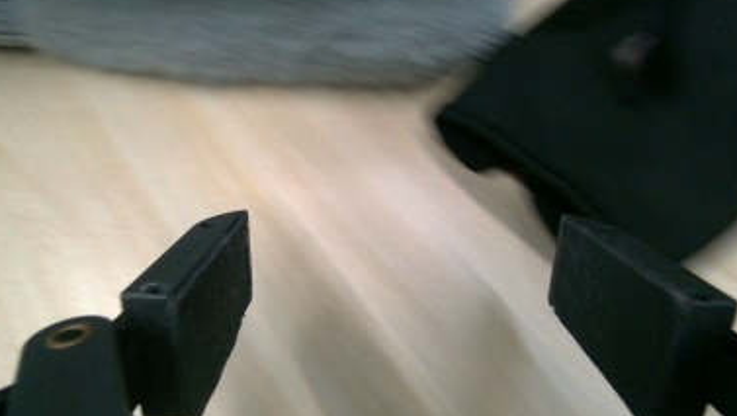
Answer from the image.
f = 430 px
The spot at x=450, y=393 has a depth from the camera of 11 cm.
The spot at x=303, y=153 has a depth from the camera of 14 cm.
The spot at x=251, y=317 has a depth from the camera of 12 cm.
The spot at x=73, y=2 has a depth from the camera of 18 cm.
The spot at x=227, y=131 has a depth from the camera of 15 cm.
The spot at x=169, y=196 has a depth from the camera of 14 cm.
